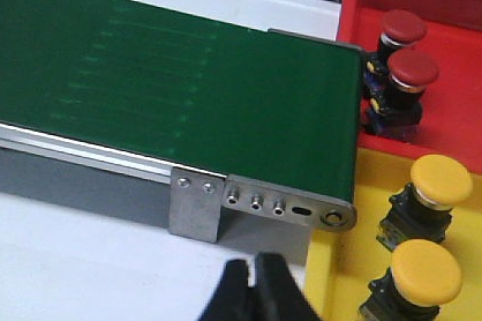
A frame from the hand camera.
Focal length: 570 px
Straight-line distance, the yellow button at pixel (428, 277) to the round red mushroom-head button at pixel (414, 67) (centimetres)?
17.6cm

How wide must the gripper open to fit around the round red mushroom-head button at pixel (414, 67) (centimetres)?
3.7cm

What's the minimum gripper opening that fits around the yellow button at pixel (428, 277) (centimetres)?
3.6cm

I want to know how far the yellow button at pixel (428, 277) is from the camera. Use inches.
11.6in

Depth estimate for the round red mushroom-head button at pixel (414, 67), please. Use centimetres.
41.6cm

